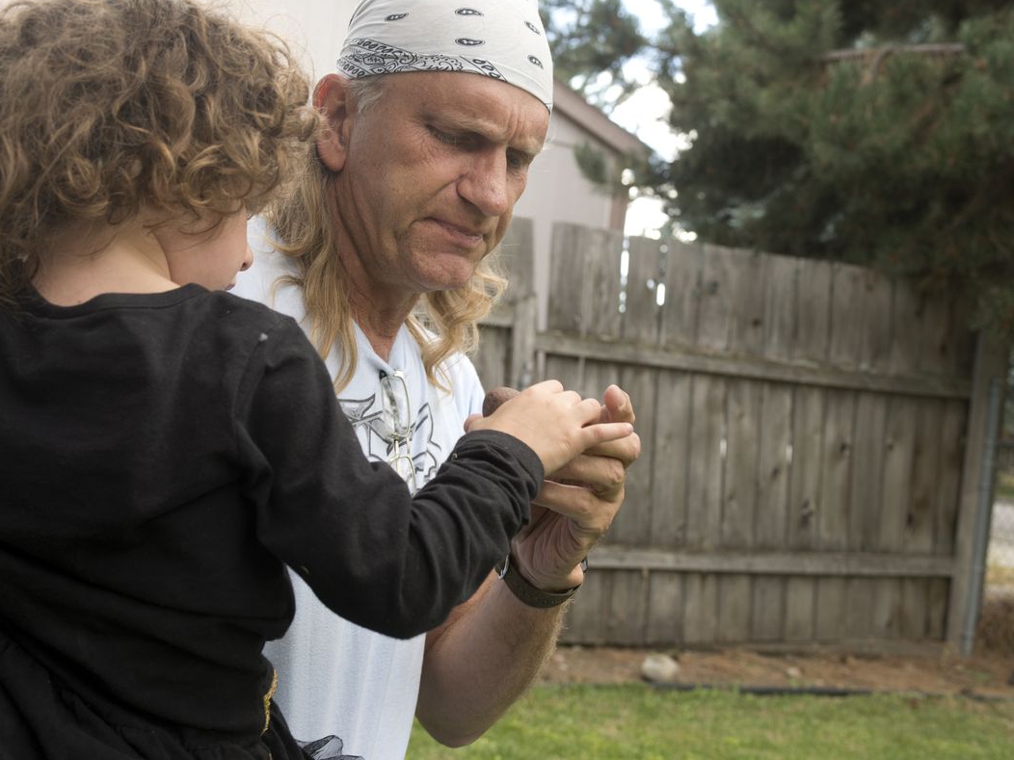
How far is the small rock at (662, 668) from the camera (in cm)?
682.8
